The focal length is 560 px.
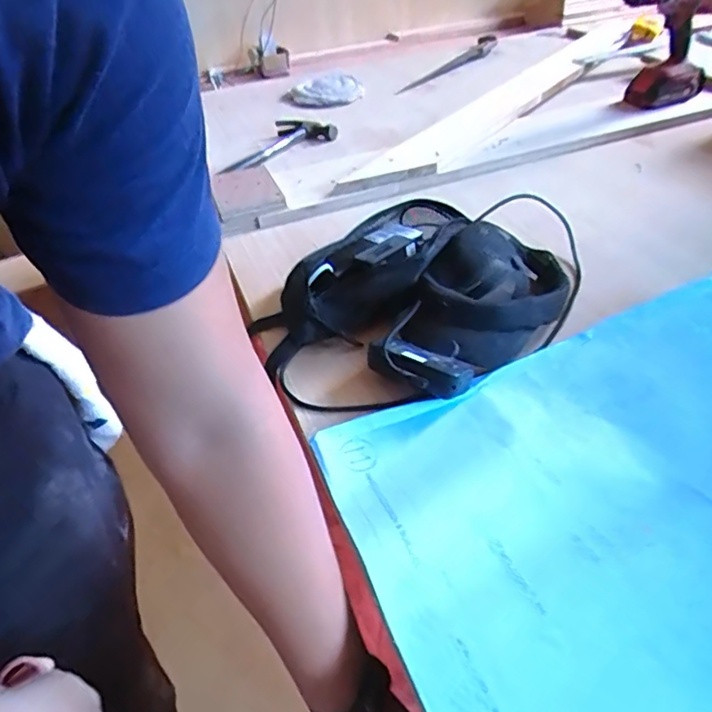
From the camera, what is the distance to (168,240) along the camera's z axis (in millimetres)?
276

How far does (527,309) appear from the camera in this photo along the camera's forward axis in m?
0.587

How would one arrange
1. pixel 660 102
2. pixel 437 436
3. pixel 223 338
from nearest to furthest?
1. pixel 223 338
2. pixel 437 436
3. pixel 660 102

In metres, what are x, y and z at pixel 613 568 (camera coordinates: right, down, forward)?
(0.187, 0.154, 0.403)

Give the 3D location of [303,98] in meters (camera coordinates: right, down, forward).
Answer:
(-0.124, -0.606, 1.308)

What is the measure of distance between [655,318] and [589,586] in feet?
0.985

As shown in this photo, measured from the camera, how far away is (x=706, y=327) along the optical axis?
1.807 ft

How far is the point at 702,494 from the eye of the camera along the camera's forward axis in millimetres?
436

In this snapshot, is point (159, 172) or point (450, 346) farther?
point (450, 346)

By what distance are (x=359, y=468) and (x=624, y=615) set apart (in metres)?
0.228

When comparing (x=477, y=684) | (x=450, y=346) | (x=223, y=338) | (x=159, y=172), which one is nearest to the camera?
(x=159, y=172)

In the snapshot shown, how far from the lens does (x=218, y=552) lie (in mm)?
387

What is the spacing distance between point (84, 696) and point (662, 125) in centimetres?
110.6

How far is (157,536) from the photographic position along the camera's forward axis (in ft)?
3.162

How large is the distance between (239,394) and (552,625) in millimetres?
263

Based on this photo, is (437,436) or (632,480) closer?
(632,480)

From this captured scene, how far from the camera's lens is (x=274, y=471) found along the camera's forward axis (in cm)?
37.9

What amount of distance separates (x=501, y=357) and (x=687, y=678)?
0.310 meters

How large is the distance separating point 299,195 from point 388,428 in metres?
0.543

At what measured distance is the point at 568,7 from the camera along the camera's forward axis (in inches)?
78.10

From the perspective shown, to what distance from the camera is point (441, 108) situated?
1.251 m

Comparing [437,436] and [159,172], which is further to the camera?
[437,436]

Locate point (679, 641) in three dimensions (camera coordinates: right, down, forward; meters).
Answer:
(0.208, 0.184, 0.357)
